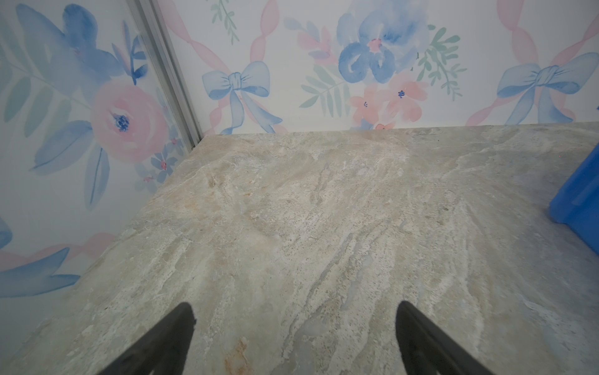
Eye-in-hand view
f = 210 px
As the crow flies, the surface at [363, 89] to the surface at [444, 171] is 8.3 inches.
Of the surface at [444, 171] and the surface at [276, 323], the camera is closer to the surface at [276, 323].
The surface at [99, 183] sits 12.1 inches from the camera.
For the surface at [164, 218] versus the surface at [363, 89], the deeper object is the surface at [363, 89].
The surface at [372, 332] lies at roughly 6.7 inches from the camera.
